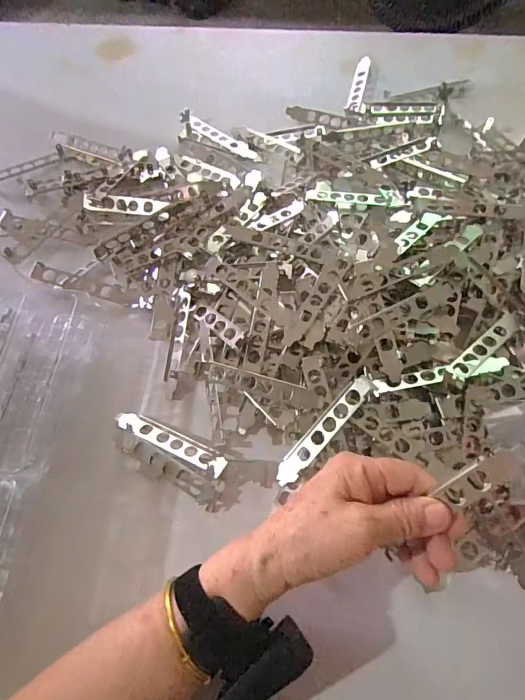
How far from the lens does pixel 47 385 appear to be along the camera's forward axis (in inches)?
16.00

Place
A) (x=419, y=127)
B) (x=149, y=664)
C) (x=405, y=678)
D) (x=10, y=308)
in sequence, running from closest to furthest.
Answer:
(x=149, y=664) → (x=405, y=678) → (x=10, y=308) → (x=419, y=127)

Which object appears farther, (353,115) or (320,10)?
(320,10)

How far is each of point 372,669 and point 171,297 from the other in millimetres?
373

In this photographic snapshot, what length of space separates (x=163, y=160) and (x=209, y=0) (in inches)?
88.17

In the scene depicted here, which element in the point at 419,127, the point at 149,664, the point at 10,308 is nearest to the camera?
the point at 149,664

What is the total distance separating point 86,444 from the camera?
1.308ft

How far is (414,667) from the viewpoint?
1.066ft

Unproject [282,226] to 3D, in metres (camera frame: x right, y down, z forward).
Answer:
(0.022, -0.139, 0.478)

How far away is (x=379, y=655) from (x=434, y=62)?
743 millimetres

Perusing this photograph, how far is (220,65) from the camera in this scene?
0.651 metres

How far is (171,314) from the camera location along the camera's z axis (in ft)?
1.463

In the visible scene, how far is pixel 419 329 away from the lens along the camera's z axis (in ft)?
1.304

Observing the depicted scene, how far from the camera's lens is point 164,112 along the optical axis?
0.606 m

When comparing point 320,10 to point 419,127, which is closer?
point 419,127

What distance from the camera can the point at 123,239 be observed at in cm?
48.3

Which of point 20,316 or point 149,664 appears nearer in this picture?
point 149,664

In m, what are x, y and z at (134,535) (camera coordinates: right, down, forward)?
(-0.111, 0.161, 0.371)

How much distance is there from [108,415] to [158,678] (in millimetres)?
221

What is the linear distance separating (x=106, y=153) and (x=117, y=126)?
61 mm

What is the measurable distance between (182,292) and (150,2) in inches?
102.25

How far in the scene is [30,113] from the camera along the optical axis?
637 millimetres

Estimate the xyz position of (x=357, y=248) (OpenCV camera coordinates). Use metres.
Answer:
(0.096, -0.103, 0.430)
